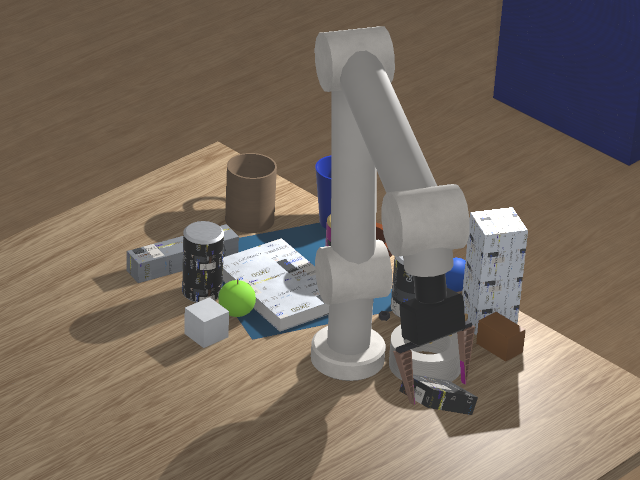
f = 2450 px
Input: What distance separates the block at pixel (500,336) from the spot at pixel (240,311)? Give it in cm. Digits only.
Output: 42
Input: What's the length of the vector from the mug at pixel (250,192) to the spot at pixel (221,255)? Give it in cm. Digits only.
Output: 21
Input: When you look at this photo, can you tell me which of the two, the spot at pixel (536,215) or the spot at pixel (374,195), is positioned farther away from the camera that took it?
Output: spot at pixel (536,215)
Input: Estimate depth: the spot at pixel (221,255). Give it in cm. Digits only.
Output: 396
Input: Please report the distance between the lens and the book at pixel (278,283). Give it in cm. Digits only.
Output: 401
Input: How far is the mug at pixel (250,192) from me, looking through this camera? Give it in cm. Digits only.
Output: 414
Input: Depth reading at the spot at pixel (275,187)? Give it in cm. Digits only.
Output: 417
